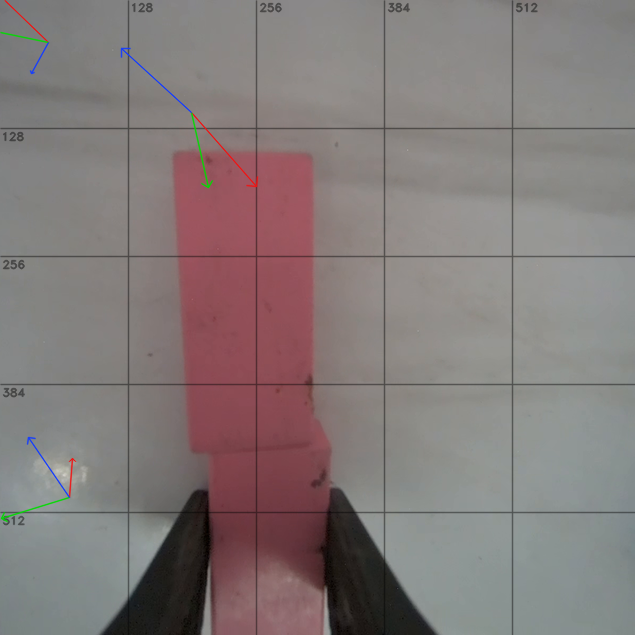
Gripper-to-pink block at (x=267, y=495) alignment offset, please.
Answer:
left: 0 mm, up: 18 mm
